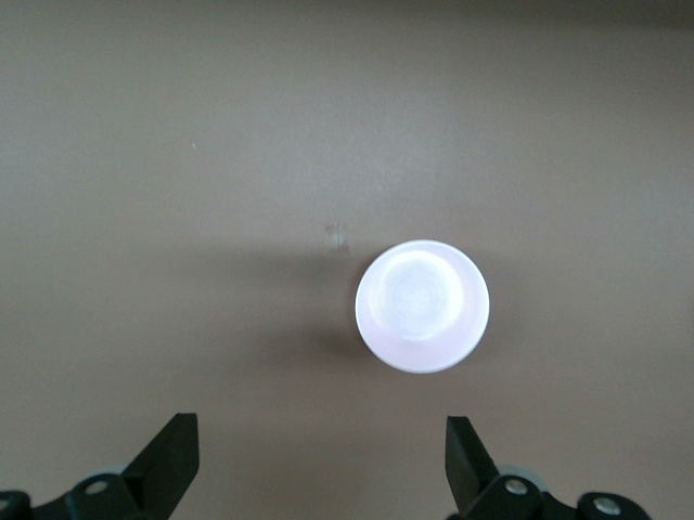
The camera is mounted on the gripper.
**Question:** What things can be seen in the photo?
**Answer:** There is a round white dish that looks like a bowl, a small clear mark or piece of something near it, and two black gripper fingers.

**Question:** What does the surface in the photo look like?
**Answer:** It is a plain, smooth, grey-beige surface with soft shadows on it.

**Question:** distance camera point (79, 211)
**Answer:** 40.1cm

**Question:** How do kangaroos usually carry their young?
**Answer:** Mother kangaroos carry their young in a pouch on the belly.

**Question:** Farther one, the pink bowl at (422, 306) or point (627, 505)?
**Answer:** the pink bowl at (422, 306)

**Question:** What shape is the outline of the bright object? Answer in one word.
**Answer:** Circle

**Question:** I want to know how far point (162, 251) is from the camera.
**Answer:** 40.7cm

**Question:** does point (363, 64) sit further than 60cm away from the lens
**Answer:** no

